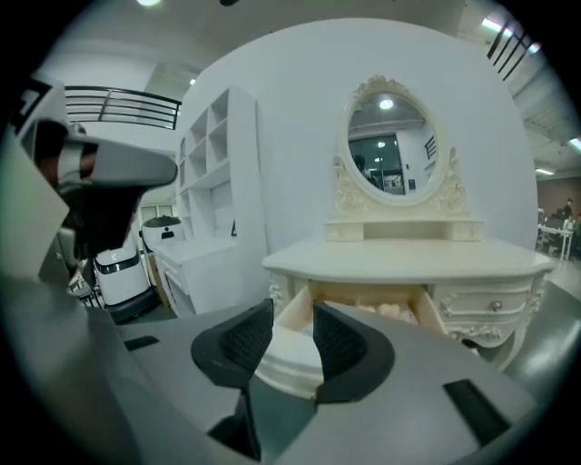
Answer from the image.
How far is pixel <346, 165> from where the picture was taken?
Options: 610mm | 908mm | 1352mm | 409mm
610mm
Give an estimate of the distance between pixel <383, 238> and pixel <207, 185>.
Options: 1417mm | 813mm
1417mm
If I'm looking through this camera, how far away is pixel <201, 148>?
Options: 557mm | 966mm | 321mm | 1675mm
966mm
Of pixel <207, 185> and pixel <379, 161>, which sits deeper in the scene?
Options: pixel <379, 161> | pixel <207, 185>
pixel <207, 185>
